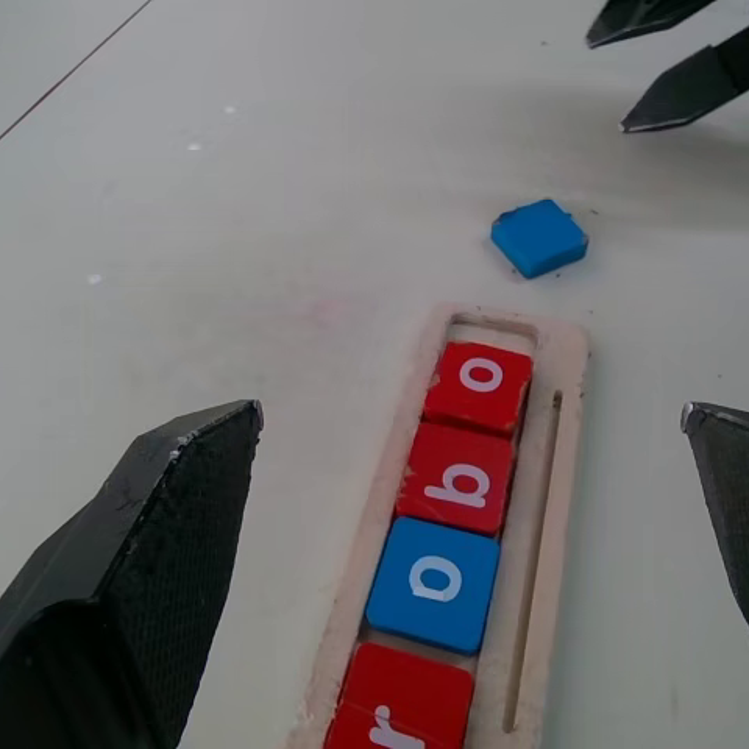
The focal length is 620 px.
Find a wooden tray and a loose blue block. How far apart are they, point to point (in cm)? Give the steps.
Wooden tray: pixel (545, 515), depth ~ 18.3 cm
Loose blue block: pixel (539, 239), depth ~ 24.9 cm
Gap in the image plane ~ 9.7 cm
Depth gap = 24.9 - 18.3 = 6.6 cm
Distance = sqrt(gap in the image plane**2 + depth gap**2) = sqrt(9.7**2 + 6.6**2) = 11.7 cm
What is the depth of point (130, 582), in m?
0.061
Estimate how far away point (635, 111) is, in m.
0.294
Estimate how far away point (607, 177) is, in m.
0.286
